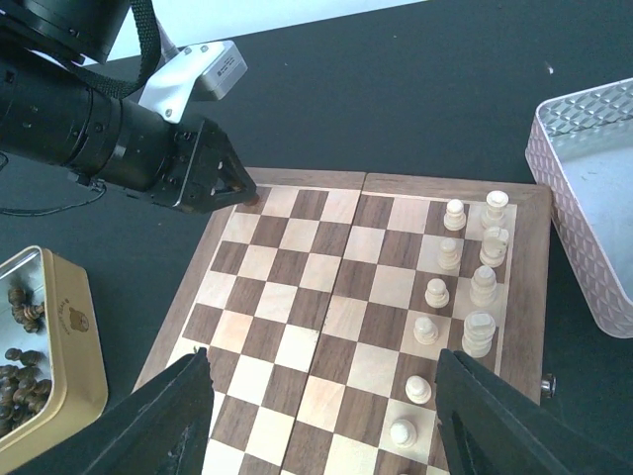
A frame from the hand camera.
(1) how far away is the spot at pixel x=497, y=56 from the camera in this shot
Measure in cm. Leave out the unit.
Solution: 39.3
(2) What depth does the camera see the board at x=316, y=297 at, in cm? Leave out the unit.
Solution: 30.1
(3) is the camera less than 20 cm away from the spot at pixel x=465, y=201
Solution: no
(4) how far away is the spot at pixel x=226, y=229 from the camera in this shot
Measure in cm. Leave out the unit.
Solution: 36.4
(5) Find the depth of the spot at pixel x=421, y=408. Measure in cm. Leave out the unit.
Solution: 24.2
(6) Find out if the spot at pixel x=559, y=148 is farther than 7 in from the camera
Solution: yes
